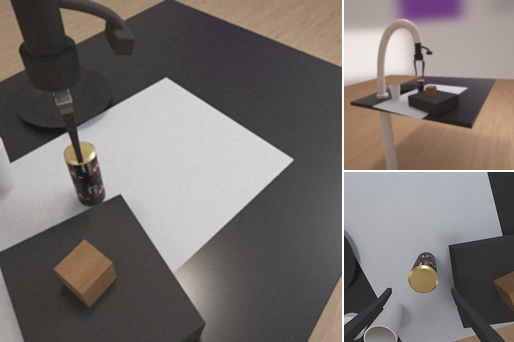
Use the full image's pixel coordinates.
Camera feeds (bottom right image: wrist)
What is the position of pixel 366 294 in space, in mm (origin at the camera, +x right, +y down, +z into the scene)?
(-196, 119, 349)

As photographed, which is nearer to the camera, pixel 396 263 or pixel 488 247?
pixel 488 247

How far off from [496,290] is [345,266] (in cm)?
40.6

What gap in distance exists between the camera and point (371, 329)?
281 mm

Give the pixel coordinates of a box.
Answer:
[481, 274]

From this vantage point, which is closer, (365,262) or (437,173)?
(437,173)

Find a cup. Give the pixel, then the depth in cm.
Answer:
(386, 321), 26.6 cm

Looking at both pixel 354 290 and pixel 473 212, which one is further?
pixel 354 290

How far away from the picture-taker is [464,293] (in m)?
0.263

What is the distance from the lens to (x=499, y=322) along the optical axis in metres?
0.279

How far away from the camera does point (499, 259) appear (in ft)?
0.800

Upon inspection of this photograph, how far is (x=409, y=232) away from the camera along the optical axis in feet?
0.997

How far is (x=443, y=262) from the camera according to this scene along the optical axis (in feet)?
1.053

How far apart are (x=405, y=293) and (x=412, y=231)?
0.629 ft

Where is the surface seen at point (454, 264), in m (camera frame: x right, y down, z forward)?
(0.061, 0.018, 0.265)

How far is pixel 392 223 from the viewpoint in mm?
299

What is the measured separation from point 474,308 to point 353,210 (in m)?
0.401

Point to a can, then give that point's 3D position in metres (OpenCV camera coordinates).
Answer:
[423, 274], at (-0.009, 0.029, 0.187)

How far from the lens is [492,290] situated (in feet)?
0.855
